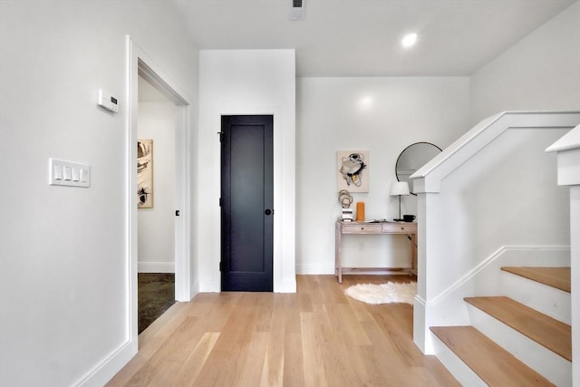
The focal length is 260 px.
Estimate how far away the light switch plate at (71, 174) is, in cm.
129.7
